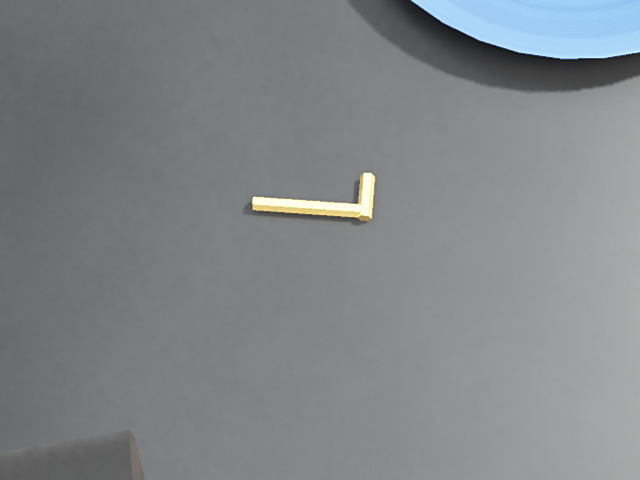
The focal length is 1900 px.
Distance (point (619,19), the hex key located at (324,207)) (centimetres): 16.1
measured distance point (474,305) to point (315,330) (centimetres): 6.9
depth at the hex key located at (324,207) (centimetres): 82.7
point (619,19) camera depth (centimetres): 85.7
